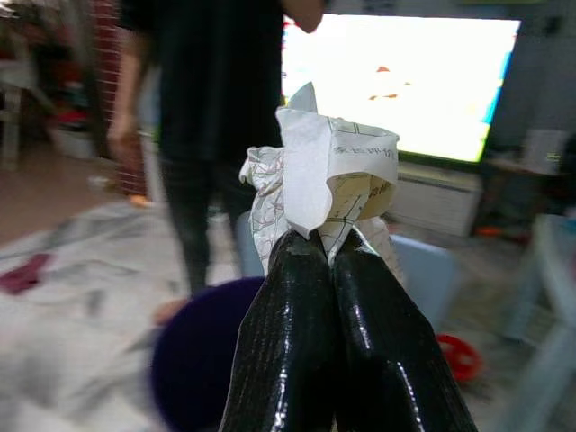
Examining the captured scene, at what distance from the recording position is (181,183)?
944 millimetres

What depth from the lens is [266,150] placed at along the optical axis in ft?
0.475

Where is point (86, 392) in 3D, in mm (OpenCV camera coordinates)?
(-537, 490, 980)

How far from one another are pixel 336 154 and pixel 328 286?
0.033 meters

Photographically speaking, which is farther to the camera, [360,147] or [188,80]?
[188,80]

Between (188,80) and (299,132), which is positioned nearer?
(299,132)

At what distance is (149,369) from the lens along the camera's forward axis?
385mm

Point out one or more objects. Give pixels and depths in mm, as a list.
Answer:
- crumpled white paper wad (322, 175): 85 mm

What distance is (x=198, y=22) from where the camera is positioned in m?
0.824

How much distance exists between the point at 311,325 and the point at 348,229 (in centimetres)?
2.9

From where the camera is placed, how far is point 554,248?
919 mm

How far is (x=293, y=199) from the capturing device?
0.298 ft

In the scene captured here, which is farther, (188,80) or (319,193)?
(188,80)

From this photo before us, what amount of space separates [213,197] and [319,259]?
0.961m

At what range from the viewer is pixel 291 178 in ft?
0.307

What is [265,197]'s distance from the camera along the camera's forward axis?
12.3cm

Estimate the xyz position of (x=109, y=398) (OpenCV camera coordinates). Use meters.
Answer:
(-0.471, 0.498, 0.969)
